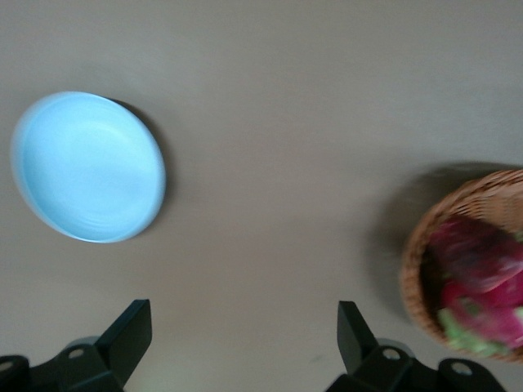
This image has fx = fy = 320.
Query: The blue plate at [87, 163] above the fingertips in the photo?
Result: yes
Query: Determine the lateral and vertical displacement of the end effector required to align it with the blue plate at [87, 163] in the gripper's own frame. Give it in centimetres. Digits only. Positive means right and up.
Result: -23.1, 8.7
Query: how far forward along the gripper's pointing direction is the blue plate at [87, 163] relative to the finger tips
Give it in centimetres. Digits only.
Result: 27.4
